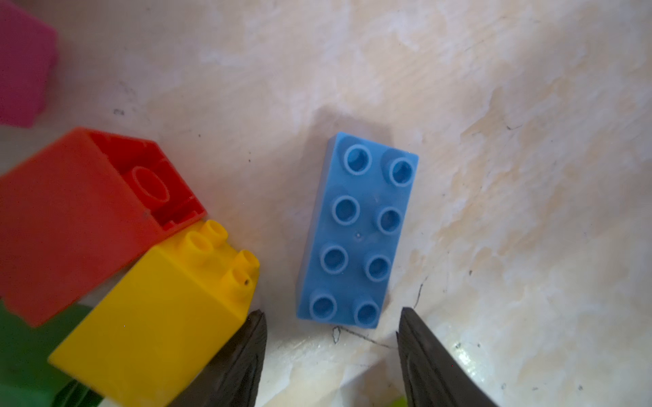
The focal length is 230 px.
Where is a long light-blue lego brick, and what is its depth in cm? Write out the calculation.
Pixel: (367, 171)
Endpoints: (333, 323), (375, 142)
Apparent size = √((375 − 333)² + (323 − 142)²) = 186 px
Real size ≈ 6.3 cm
Depth = focal length × real size ÷ apparent size = 230 × 6.3 ÷ 186 = 7.8 cm
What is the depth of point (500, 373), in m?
0.125
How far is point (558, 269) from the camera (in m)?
0.124
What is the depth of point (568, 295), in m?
0.127
